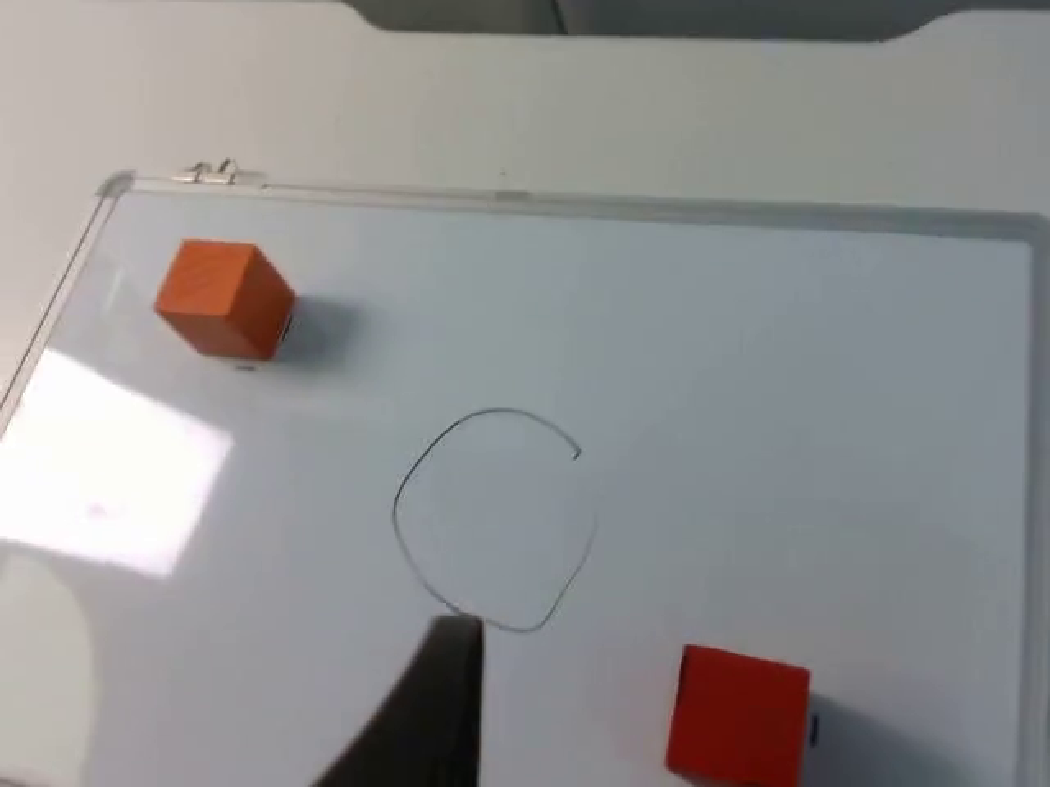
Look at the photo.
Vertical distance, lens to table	0.46 m
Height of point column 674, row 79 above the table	0.00 m
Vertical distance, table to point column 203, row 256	0.06 m
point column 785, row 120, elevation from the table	0.00 m
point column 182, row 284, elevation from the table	0.06 m
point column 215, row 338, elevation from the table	0.03 m
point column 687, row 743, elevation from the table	0.06 m
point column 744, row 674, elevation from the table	0.06 m
